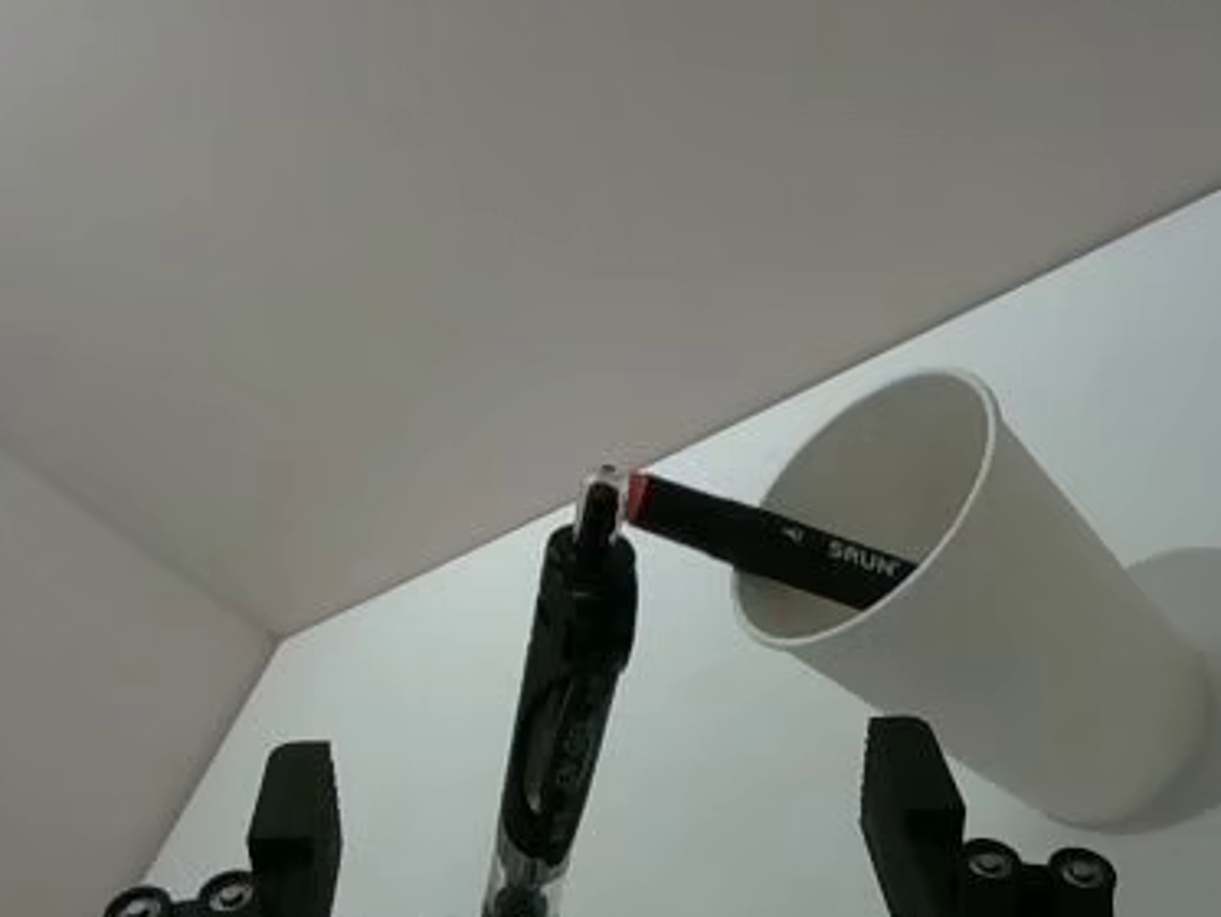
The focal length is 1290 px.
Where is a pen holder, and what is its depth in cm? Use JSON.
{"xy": [1022, 643], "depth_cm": 31.2}
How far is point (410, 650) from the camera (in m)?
0.820
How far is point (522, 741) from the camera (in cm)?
17.3
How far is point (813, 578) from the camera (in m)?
0.355
